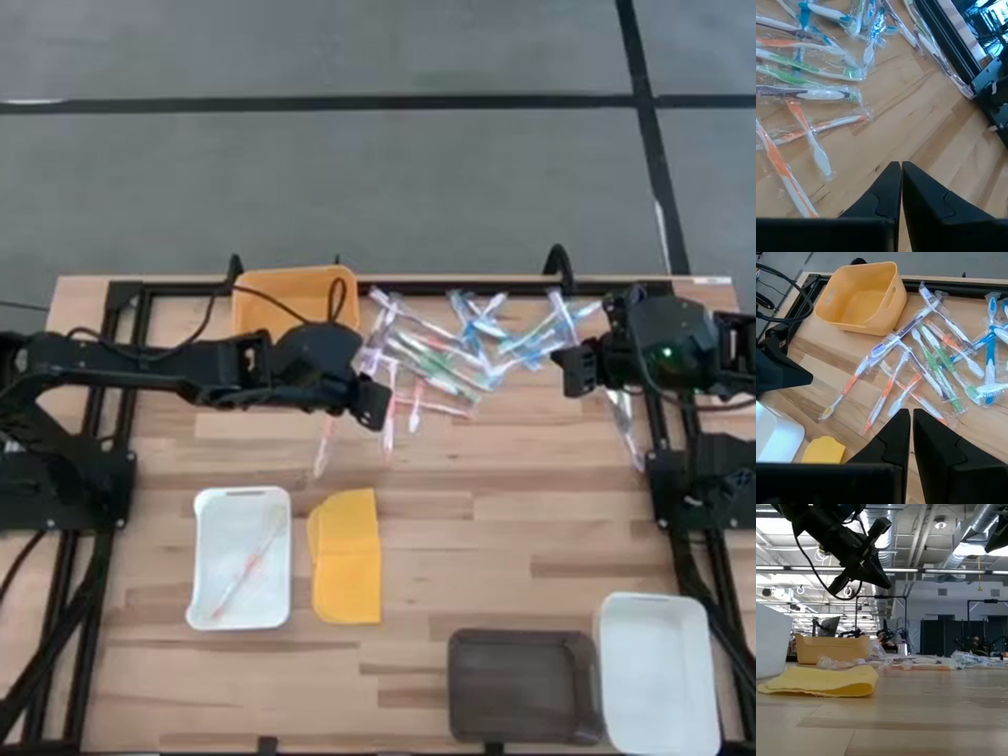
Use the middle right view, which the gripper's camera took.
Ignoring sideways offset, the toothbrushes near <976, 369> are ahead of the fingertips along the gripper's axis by 23.9 cm.
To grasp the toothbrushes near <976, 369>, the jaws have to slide right.
